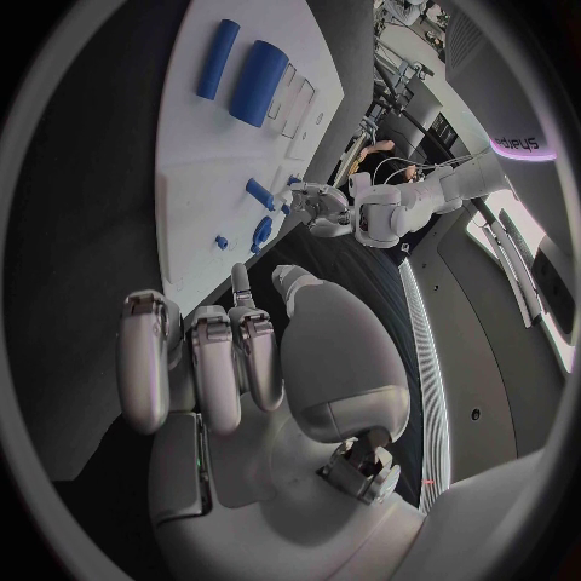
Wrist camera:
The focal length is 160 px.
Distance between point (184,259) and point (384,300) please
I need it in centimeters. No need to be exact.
187
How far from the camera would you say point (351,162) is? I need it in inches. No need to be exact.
61
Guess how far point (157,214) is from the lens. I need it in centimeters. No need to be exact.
11
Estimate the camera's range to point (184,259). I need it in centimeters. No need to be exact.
16
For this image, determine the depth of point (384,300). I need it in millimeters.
1599
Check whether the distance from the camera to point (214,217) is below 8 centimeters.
No
